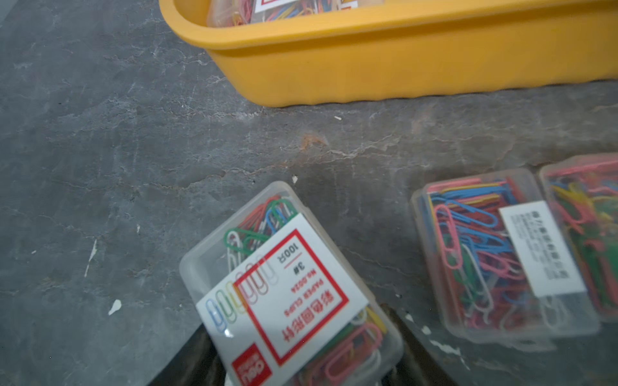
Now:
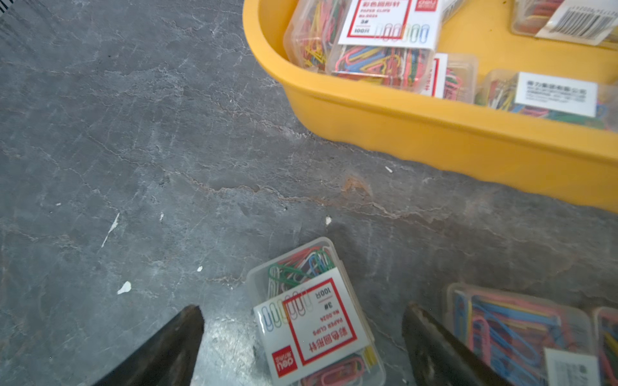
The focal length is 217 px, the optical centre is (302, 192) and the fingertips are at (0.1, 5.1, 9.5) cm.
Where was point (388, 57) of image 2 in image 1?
[302, 12]
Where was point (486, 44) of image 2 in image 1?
out of view
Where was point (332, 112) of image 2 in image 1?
[262, 69]
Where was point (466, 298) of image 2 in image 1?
[425, 195]
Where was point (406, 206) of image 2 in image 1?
[360, 143]
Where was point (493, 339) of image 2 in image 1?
[456, 220]
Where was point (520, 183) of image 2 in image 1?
[445, 86]
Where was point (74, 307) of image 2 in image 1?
[67, 344]
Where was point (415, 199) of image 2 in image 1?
[367, 135]
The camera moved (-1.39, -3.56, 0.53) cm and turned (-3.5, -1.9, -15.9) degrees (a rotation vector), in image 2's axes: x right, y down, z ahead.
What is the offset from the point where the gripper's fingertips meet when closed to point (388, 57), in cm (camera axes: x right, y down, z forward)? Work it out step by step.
Same point in image 1: (302, 12)
Lens distortion: small, but non-square pixels can throw off triangulation
Estimated depth ≈ 11.3 cm
Right of the camera ≈ 4.5 cm
Down from the camera ≈ -6.6 cm
Offset = (right, down, depth) - fingertips = (4.5, -6.6, 11.3) - (0.1, 5.1, 9.5) = (4.4, -11.7, 1.8) cm
Is that point where the fingertips would close? no
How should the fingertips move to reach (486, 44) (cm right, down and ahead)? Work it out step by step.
Same point in image 1: out of view, so can't triangulate
Estimated depth ≈ 15.6 cm
Right of the camera ≈ 13.3 cm
Down from the camera ≈ -10.0 cm
Offset = (right, down, depth) - fingertips = (13.3, -10.0, 15.6) - (0.1, 5.1, 9.5) = (13.2, -15.1, 6.1) cm
Is that point where the fingertips would close? no
